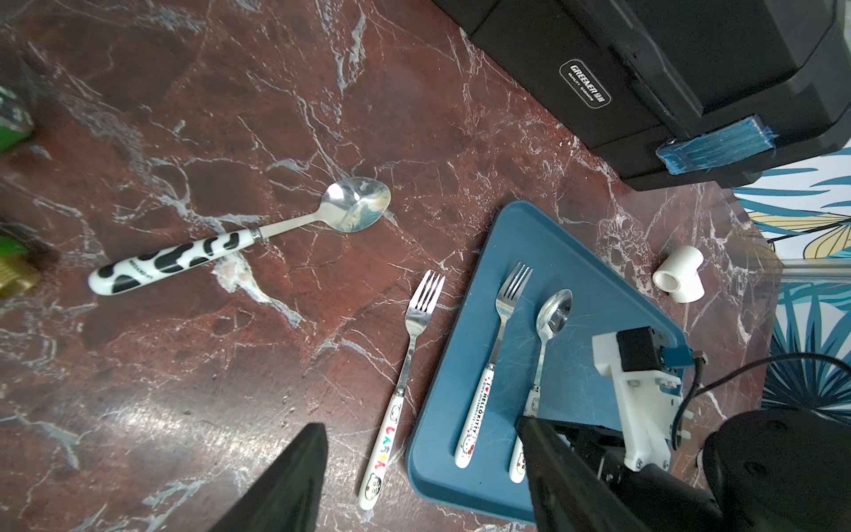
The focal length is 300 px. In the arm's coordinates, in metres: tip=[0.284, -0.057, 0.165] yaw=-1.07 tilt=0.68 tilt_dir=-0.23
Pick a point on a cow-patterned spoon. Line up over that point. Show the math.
Cow-patterned spoon: pixel (356, 200)
Spot straight below the gripper: (330, 340)
Error right in the picture ≈ 0.011 m
Error up in the picture ≈ 0.095 m
Picture right, in the arm's axes = (cos(yaw), sin(yaw)) = (cos(-1.07), sin(-1.07)) = (0.480, -0.877)
Picture up, in the arm's axes = (-sin(yaw), cos(yaw)) = (0.877, 0.480)
Move = error right × picture right + error up × picture up = 0.011 × (0.480, -0.877) + 0.095 × (0.877, 0.480) = (0.089, 0.036) m
Goal = tip + move = (0.284, -0.057) + (0.089, 0.036) = (0.373, -0.021) m
Distance to move = √(0.089² + 0.036²) = 0.096 m
Lined up already (within 0.02 m)? 0.096 ≥ 0.02, so no
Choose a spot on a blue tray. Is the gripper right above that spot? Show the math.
Blue tray: pixel (577, 394)
Spot straight below the gripper: (330, 340)
Error right in the picture ≈ 0.266 m
Error up in the picture ≈ -0.080 m
Picture right, in the arm's axes = (cos(yaw), sin(yaw)) = (cos(-1.07), sin(-1.07)) = (0.480, -0.877)
Picture up, in the arm's axes = (-sin(yaw), cos(yaw)) = (0.877, 0.480)
Move = error right × picture right + error up × picture up = 0.266 × (0.480, -0.877) + (-0.080) × (0.877, 0.480) = (0.058, -0.272) m
Goal = tip + move = (0.284, -0.057) + (0.058, -0.272) = (0.342, -0.329) m
Distance to move = √(0.058² + (-0.272)²) = 0.278 m
Lined up (within 0.02 m)? 0.278 ≥ 0.02, so no
